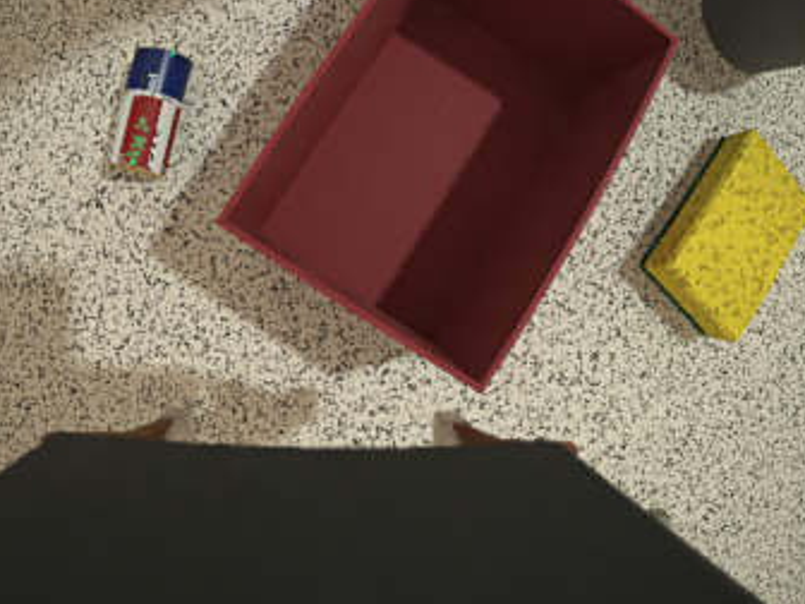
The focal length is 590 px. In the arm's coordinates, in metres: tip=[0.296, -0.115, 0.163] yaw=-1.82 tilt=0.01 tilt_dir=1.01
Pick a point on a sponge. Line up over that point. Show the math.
Sponge: at (729, 236)
Spot straight below the gripper: (319, 378)
Gap right in the image ~ 0.179 m
Gap up in the image ~ 0.063 m
Image right, in the arm's axes = (cos(yaw), sin(yaw)) = (cos(-1.82), sin(-1.82)) = (-0.247, -0.969)
Image up, in the arm's axes = (-sin(yaw), cos(yaw)) = (0.969, -0.247)
Move = gap right * image right + gap up * image up = 0.179 * (-0.247, -0.969) + 0.063 * (0.969, -0.247) = (0.017, -0.189) m
New position = tip + move = (0.296, -0.115) + (0.017, -0.189) = (0.313, -0.304) m
Distance to move = sqrt(0.017**2 + (-0.189)**2) = 0.190 m
Lined up to begin with (within 0.02 m)? 0.190 >= 0.02, so no
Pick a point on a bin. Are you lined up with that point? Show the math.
Bin: at (456, 137)
Spot straight below the gripper: (319, 378)
Gap right in the image ~ 0.056 m
Gap up in the image ~ 0.103 m
Image right, in the arm's axes = (cos(yaw), sin(yaw)) = (cos(-1.82), sin(-1.82)) = (-0.247, -0.969)
Image up, in the arm's axes = (-sin(yaw), cos(yaw)) = (0.969, -0.247)
Move = gap right * image right + gap up * image up = 0.056 * (-0.247, -0.969) + 0.103 * (0.969, -0.247) = (0.086, -0.080) m
New position = tip + move = (0.296, -0.115) + (0.086, -0.080) = (0.382, -0.195) m
Distance to move = sqrt(0.086**2 + (-0.080)**2) = 0.117 m
Lined up (within 0.02 m)? 0.117 >= 0.02, so no
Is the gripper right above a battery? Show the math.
Battery: at (149, 111)
Spot straight below the gripper: (319, 378)
Gap right in the image ~ -0.069 m
Gap up in the image ~ 0.107 m
Image right, in the arm's axes = (cos(yaw), sin(yaw)) = (cos(-1.82), sin(-1.82)) = (-0.247, -0.969)
Image up, in the arm's axes = (-sin(yaw), cos(yaw)) = (0.969, -0.247)
Move = gap right * image right + gap up * image up = -0.069 * (-0.247, -0.969) + 0.107 * (0.969, -0.247) = (0.121, 0.040) m
New position = tip + move = (0.296, -0.115) + (0.121, 0.040) = (0.417, -0.075) m
Distance to move = sqrt(0.121**2 + 0.040**2) = 0.127 m
Lined up (within 0.02 m)? 0.127 >= 0.02, so no
